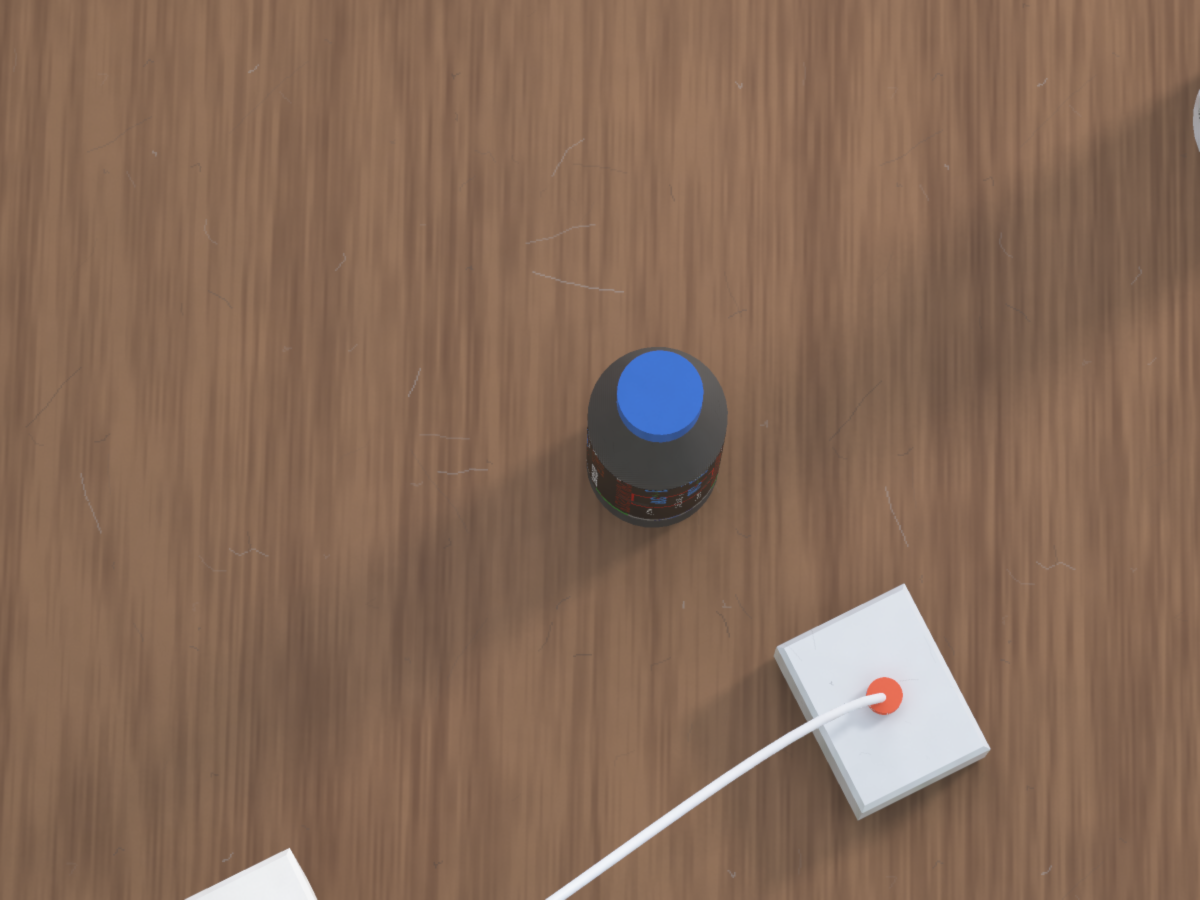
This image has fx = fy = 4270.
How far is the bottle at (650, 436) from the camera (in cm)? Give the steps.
Real size ≈ 4.8 cm
Edge pixels: (587, 432), (723, 441)
Size in pixels = √((723 - 587)² + (441 - 432)²) = 136 px
Distance = focal length · real size / size in pixels = 4270 · 4.8 / 136 = 150.7 cm
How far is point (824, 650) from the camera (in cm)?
156.5
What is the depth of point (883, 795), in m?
1.55
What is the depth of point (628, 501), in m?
1.56
